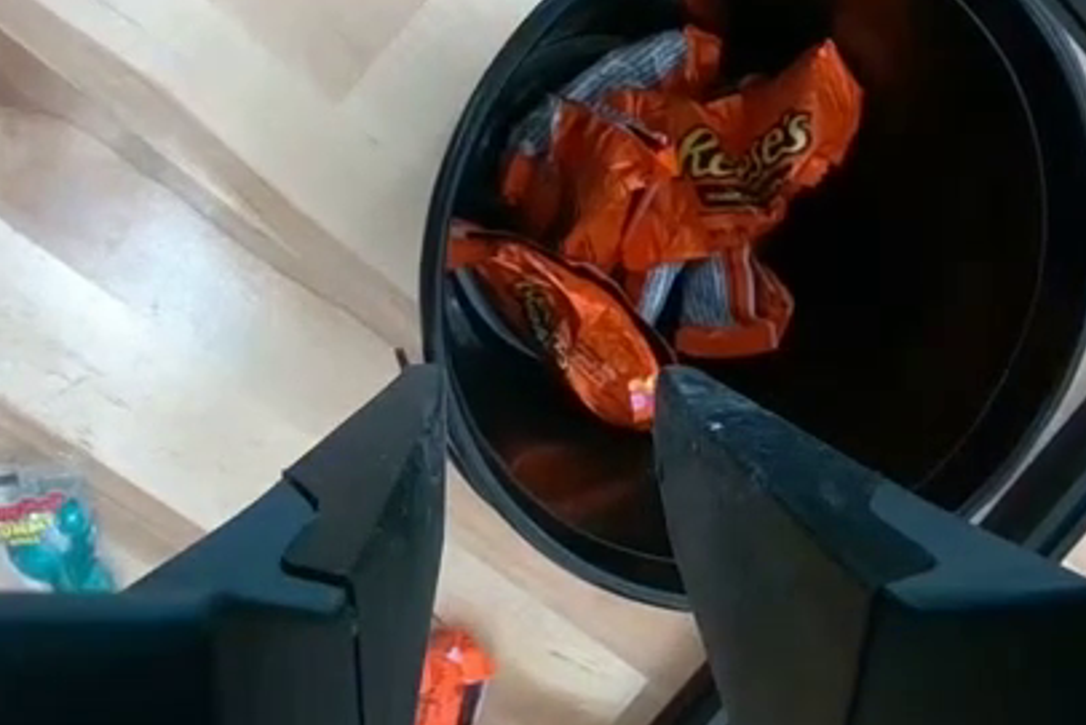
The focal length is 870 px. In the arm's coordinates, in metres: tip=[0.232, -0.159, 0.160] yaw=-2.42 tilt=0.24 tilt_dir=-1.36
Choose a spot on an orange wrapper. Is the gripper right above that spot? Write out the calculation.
Orange wrapper: at (557, 300)
Where the gripper would land: (471, 265)
Gap right in the image ~ 0.023 m
Gap up in the image ~ -0.010 m
Image right, in the arm's axes = (cos(yaw), sin(yaw)) = (cos(-2.42), sin(-2.42)) = (-0.751, -0.661)
Image up, in the arm's axes = (-sin(yaw), cos(yaw)) = (0.661, -0.751)
Move = gap right * image right + gap up * image up = 0.023 * (-0.751, -0.661) + (-0.010) * (0.661, -0.751) = (-0.024, -0.008) m
Target = tip + move = (0.232, -0.159) + (-0.024, -0.008) = (0.208, -0.167) m
Distance to move = sqrt((-0.024)**2 + (-0.008)**2) = 0.025 m
Lined up (within 0.02 m)? 0.025 >= 0.02, so no
